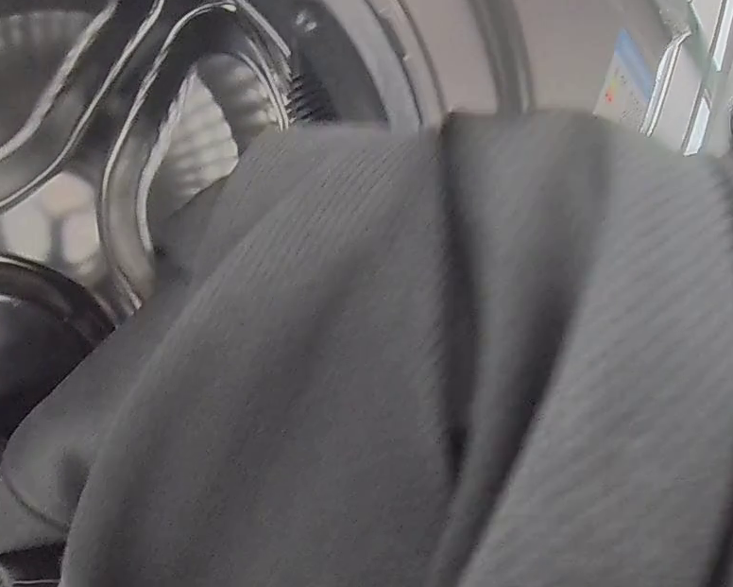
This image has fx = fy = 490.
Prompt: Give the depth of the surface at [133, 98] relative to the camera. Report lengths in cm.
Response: roughly 40.0 cm

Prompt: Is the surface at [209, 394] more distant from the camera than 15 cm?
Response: no

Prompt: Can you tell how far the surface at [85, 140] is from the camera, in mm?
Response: roughly 378 mm

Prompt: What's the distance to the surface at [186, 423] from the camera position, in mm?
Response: roughly 75 mm

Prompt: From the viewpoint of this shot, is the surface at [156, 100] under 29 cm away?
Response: no

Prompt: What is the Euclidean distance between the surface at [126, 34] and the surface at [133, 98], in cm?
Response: roughly 6.0 cm

